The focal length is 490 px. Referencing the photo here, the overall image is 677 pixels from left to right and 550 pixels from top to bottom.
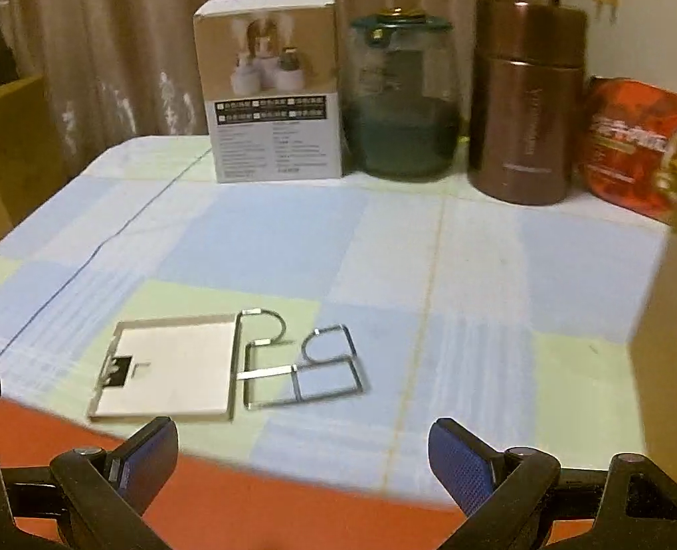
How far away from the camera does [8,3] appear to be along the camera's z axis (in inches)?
51.87

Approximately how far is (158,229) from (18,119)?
2.607 ft

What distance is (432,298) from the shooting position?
0.347 m

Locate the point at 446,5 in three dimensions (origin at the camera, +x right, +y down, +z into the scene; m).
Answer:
(0.290, -0.702, 1.142)

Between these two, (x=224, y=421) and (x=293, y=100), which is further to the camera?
(x=293, y=100)

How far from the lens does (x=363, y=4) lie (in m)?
1.217

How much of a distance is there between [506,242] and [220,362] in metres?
0.251

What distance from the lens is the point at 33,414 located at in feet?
0.872

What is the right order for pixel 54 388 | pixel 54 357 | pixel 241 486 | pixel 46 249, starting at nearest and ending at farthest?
pixel 241 486 < pixel 54 388 < pixel 54 357 < pixel 46 249

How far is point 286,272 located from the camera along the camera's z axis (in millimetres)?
377

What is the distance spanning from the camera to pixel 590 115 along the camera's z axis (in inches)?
17.57

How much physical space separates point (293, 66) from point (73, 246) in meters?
0.268

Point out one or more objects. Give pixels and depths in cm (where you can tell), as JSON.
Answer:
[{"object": "brown canister", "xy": [527, 103], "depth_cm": 40.8}, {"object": "white carton", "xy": [272, 90], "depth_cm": 45.0}, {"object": "red food tub", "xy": [664, 146], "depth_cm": 40.4}, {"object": "flat white square tray", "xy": [169, 368], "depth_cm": 29.7}, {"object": "bent wire rack", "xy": [301, 369]}, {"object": "green glass jar", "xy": [401, 96]}]

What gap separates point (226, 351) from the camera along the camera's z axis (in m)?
0.309

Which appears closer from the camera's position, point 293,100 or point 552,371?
point 552,371

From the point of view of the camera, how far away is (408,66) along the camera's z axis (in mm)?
434

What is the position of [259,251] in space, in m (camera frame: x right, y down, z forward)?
(-0.064, -0.019, 0.402)

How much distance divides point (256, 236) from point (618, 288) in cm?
30.3
